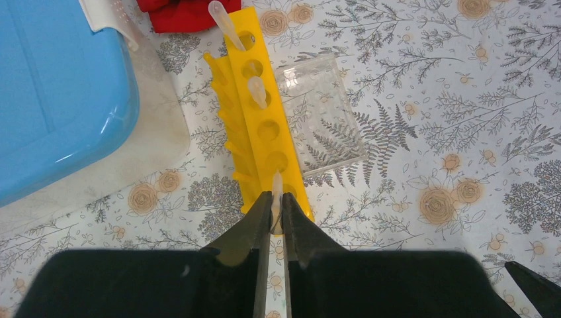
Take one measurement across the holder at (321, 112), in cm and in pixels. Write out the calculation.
True size ≈ 14.2 cm
Edges: (303, 61), (335, 166)
Apparent size = sqrt((335 - 303)^2 + (166 - 61)^2) = 110 px
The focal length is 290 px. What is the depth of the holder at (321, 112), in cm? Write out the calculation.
Depth = focal length * true size / apparent size = 290 * 14.2 / 110 = 37.4 cm
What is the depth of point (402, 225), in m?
0.340
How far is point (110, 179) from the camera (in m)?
0.315
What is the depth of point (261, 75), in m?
0.279
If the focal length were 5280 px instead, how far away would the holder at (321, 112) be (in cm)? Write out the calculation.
Depth = focal length * true size / apparent size = 5280 * 14.2 / 110 = 681.6 cm
